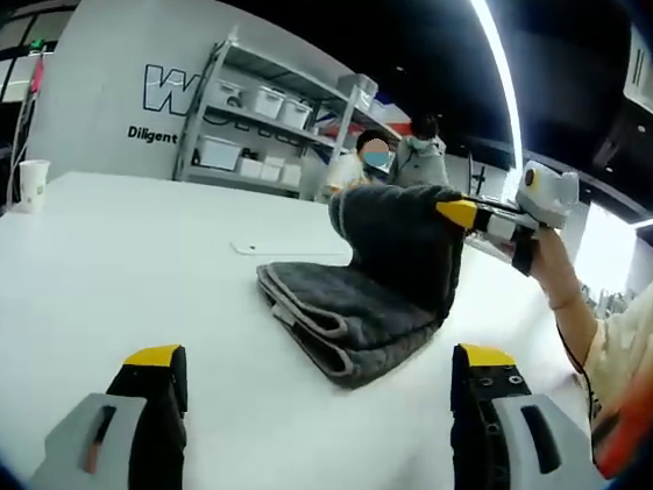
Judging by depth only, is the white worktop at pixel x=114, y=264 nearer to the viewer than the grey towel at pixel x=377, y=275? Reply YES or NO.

YES

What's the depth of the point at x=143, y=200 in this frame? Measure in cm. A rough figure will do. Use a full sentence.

Along the camera's viewing axis, the point at x=143, y=200 is 44 cm out.

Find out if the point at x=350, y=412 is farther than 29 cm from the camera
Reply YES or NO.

NO

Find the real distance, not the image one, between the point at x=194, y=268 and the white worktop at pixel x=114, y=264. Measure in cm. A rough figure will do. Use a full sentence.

The straight-line distance between the point at x=194, y=268 and the white worktop at pixel x=114, y=264 is 10 cm.

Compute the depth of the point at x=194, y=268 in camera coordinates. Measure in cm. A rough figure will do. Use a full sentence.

In camera coordinates, the point at x=194, y=268 has a depth of 27 cm.

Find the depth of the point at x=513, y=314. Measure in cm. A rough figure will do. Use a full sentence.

The point at x=513, y=314 lies at roughly 44 cm from the camera.

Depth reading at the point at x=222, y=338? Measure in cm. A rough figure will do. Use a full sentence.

Looking through the camera, the point at x=222, y=338 is about 18 cm away.

